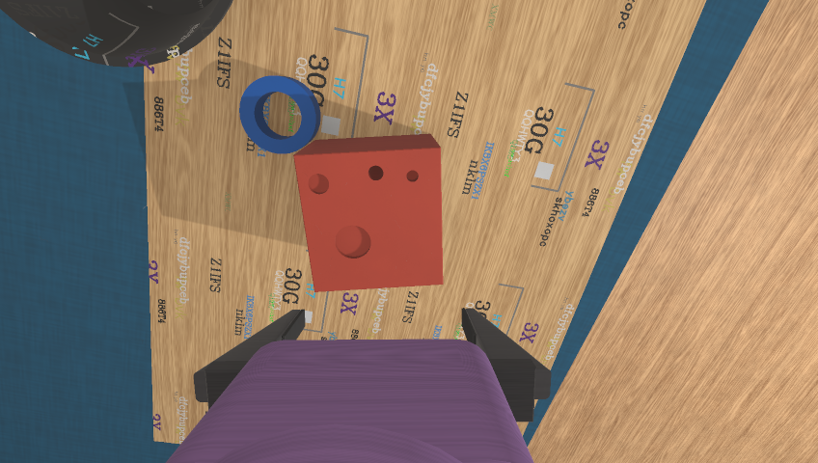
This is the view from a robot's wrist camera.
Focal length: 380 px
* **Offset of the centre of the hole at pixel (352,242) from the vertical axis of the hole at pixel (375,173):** 5 cm
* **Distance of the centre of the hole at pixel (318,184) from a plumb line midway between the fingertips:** 6 cm
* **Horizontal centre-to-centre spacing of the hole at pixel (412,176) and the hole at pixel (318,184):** 6 cm
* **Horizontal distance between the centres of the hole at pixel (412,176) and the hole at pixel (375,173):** 2 cm
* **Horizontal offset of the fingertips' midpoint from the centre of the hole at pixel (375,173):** 5 cm
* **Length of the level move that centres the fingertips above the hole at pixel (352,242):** 2 cm
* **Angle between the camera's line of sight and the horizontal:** 69 deg
